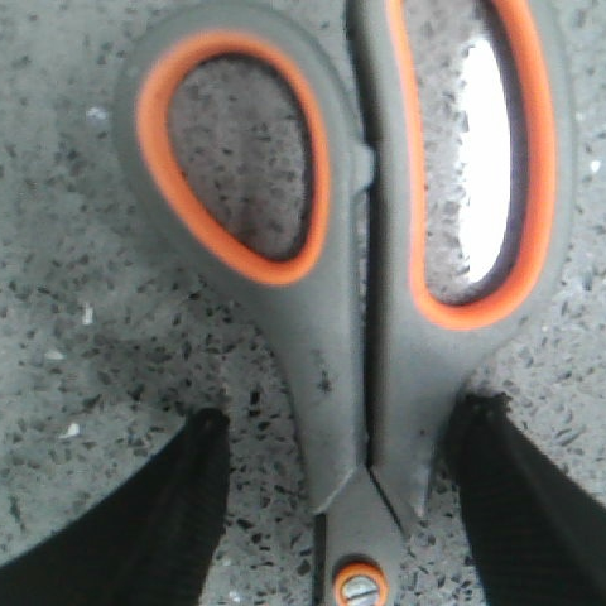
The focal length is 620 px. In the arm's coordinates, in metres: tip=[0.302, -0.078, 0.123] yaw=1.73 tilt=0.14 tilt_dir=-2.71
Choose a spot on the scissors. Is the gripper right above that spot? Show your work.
Scissors: pixel (335, 303)
Spot straight below the gripper: (348, 452)
Gap right in the image ≈ -0.004 m
Gap up in the image ≈ 0.028 m
Image right, in the arm's axes = (cos(yaw), sin(yaw)) = (cos(1.73), sin(1.73)) = (-0.159, 0.987)
Image up, in the arm's axes = (-sin(yaw), cos(yaw)) = (-0.987, -0.159)
Move = gap right × image right + gap up × image up = -0.004 × (-0.159, 0.987) + 0.028 × (-0.987, -0.159) = (-0.027, -0.008) m
Target = tip + move = (0.302, -0.078) + (-0.027, -0.008) = (0.275, -0.086) m
Distance to move = √((-0.027)² + (-0.008)²) = 0.028 m
Lined up (within 0.02 m)? 0.028 ≥ 0.02, so no
